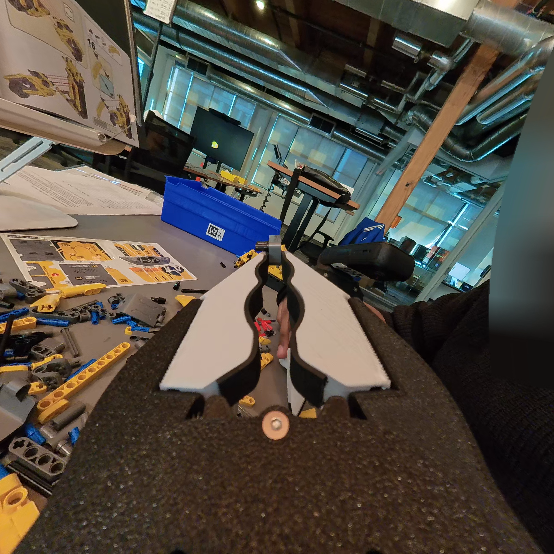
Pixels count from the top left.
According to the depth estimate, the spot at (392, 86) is 3.442 m from the camera.
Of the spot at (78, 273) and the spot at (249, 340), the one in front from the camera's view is the spot at (249, 340).
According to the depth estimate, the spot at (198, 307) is 0.090 m from the camera.
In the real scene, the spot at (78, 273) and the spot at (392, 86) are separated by 4.664 m, point to point.
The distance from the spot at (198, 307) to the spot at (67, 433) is 0.132 m.
